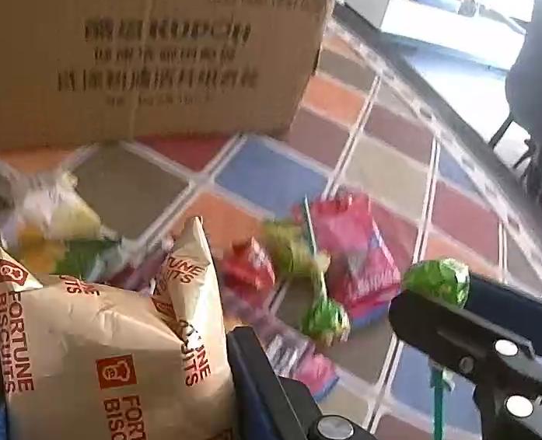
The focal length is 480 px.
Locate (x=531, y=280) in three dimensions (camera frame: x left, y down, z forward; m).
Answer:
(-0.215, 0.046, 0.345)

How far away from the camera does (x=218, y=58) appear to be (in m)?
0.29

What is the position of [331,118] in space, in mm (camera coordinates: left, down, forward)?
(-55, -87, 411)

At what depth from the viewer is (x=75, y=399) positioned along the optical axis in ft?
0.27

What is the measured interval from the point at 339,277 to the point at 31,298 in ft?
0.64

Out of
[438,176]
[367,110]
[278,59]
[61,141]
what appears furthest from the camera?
[367,110]

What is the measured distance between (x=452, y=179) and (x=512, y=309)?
263mm

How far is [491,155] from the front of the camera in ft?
1.51

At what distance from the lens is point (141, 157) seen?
0.31 meters

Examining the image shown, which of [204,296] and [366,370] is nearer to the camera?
[204,296]

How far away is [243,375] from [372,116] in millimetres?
374

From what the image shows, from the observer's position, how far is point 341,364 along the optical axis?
243 millimetres

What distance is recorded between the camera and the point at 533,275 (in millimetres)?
349

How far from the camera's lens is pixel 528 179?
1855 mm

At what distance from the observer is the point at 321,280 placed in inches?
9.50

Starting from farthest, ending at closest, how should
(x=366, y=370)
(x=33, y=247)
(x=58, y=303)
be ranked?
(x=366, y=370)
(x=33, y=247)
(x=58, y=303)

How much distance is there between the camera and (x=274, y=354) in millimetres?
205

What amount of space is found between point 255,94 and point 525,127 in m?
1.40

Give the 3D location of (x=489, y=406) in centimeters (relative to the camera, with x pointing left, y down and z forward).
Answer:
(-6.0, 4.6, 10.9)

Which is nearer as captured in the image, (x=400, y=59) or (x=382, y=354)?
(x=382, y=354)

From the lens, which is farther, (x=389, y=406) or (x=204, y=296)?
(x=389, y=406)

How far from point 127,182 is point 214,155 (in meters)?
0.07

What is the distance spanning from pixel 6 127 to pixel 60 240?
0.10m
